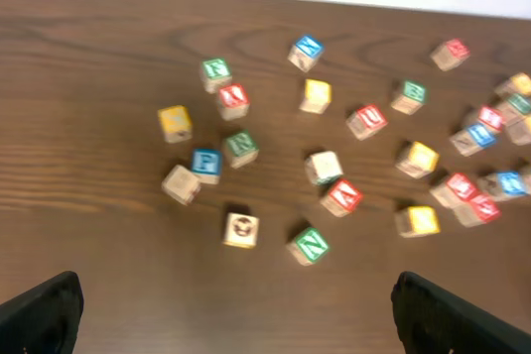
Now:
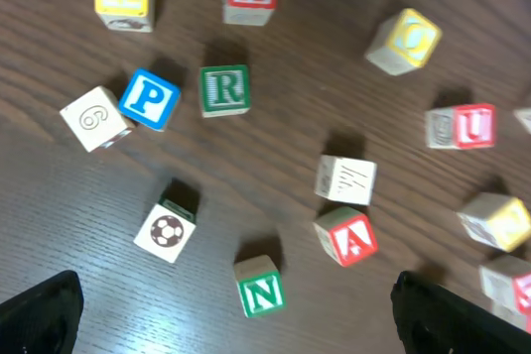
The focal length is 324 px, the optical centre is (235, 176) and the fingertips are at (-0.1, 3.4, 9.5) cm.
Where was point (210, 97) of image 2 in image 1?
[235, 150]
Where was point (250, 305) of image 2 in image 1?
[310, 255]
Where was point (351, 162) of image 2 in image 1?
[320, 154]
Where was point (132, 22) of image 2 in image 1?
[184, 133]
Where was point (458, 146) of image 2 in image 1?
[370, 130]
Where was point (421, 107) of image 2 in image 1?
[341, 122]
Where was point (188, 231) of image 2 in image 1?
[255, 222]
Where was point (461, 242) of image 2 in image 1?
[409, 182]
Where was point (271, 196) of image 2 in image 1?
[289, 197]
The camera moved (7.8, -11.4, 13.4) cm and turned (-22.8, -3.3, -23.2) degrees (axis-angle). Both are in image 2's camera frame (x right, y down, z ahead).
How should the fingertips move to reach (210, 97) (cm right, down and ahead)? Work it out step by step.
Match in image 1: (235, 150)
Lens distortion: small
Without the rotation = (235, 150) rotated by (22.8, 3.3, 23.2) degrees = (294, 18)
Parallax in x = 294 - 210 = 84 px
Pixels from centre = 294 - 235 = 59 px
Depth = (focal length * move right - pixels from centre * move ahead) / parallax = (324 * 7.8 - 59 * 13.4) / 84 = (2527.2 - 790.6) / 84 = 1736.6 / 84 = 20.7 cm
Right of the camera = (x - centre x) * depth / focal length = (210 - 235) * 20.7 / 324 = -1.6 cm
Down from the camera = (y - centre y) * depth / focal length = (97 - 176) * 20.7 / 324 = -5.0 cm
From the fingertips = (right, down, depth) - fingertips = (-1.6, -5.0, 20.7) - (-0.1, 3.4, 9.5) = (-1.5, -8.4, 11.2) cm
Would the fingertips close on that exact spot? no
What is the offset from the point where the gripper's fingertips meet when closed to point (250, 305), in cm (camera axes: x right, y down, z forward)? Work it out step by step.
Match in image 1: (310, 255)
Lens distortion: small
Without the rotation = (310, 255) rotated by (22.8, 3.3, 23.2) degrees = (316, 154)
Parallax in y = 154 - 305 = -151 px
Pixels from centre = 154 - 176 = -22 px
Depth = (focal length * move down - pixels from centre * move ahead) / parallax = (324 * (-11.4) - (-22) * 13.4) / (-151) = (-3693.6 - (-294.8)) / (-151) = -3398.8 / (-151) = 22.5 cm
Right of the camera = (x - centre x) * depth / focal length = (250 - 235) * 22.5 / 324 = 1.0 cm
Down from the camera = (y - centre y) * depth / focal length = (305 - 176) * 22.5 / 324 = 9.0 cm
From the fingertips = (right, down, depth) - fingertips = (1.0, 9.0, 22.5) - (-0.1, 3.4, 9.5) = (1.1, 5.6, 13.0) cm
Would the fingertips close on that exact spot? no
